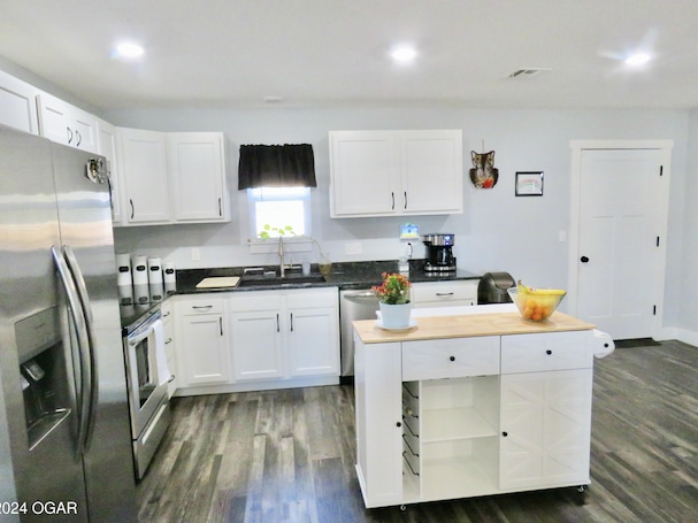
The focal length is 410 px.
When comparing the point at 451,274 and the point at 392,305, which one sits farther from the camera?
the point at 451,274

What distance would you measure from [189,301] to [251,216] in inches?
40.0

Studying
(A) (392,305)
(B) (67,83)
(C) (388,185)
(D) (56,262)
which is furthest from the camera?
(C) (388,185)

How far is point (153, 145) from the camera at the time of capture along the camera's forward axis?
3.39 meters

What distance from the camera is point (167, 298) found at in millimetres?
3208

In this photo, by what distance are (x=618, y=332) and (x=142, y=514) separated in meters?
4.62

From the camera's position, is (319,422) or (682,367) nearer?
(319,422)

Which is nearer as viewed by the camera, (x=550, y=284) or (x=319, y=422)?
(x=319, y=422)

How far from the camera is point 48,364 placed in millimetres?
1257

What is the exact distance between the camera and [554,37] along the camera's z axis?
2.33m

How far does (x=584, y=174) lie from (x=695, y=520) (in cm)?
321

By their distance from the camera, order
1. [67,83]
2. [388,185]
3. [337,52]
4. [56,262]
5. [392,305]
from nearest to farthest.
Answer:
[56,262] < [392,305] < [337,52] < [67,83] < [388,185]

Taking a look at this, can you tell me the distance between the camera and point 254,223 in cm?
392

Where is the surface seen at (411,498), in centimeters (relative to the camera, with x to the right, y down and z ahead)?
(30, 116, 204)

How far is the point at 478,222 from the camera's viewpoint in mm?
4197

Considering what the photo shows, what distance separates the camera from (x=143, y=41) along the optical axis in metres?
2.25

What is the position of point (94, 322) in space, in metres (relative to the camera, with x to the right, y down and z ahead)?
(-0.90, 0.21, 1.46)

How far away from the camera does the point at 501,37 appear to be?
2319 millimetres

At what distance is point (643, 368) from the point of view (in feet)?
12.4

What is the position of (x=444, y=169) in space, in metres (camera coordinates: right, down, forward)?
(0.87, -0.84, 3.76)

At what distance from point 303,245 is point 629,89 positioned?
313 centimetres

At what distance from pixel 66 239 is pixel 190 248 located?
2.63 metres

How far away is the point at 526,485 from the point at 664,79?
10.5ft
